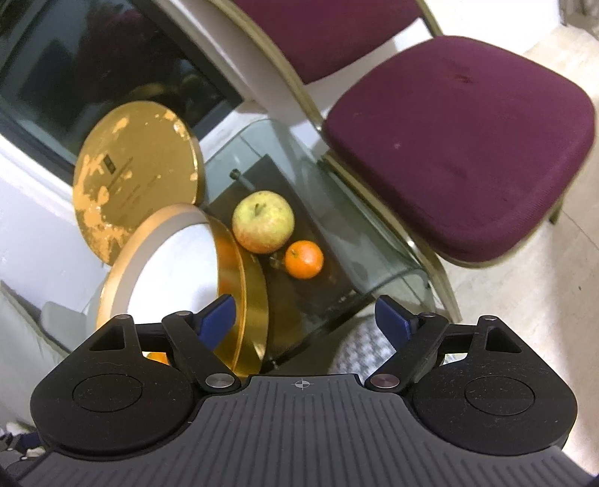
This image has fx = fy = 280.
farthest of the counter at x=374, y=269 and the point at x=498, y=268 - the point at x=498, y=268
farthest of the point at x=127, y=324 and the point at x=421, y=184 - the point at x=421, y=184
distance camera to the point at x=326, y=187 - 17.1 in
the point at x=134, y=253 depth estimate - 18.5 in
depth of the point at x=301, y=222 - 16.3 in
